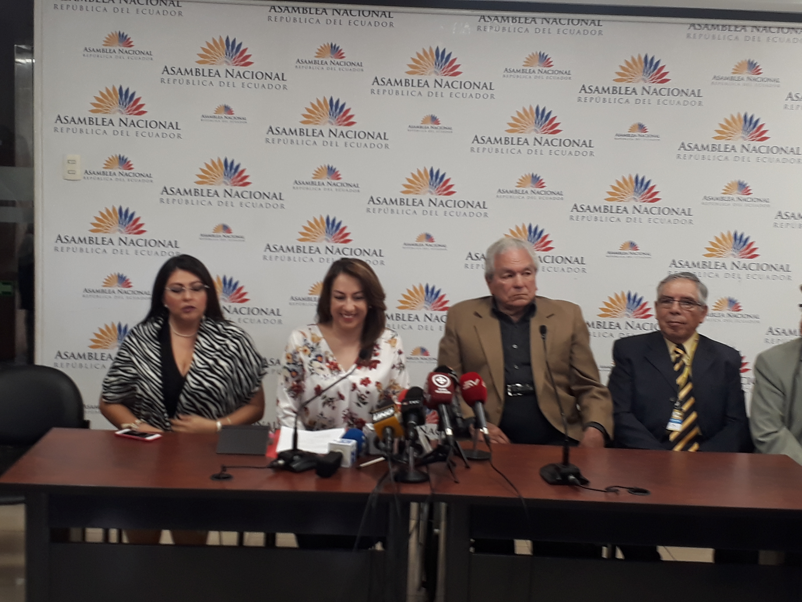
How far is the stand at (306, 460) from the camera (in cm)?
186.8
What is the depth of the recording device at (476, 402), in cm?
196.0
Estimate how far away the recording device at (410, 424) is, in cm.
179.9
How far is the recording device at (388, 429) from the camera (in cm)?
176.6
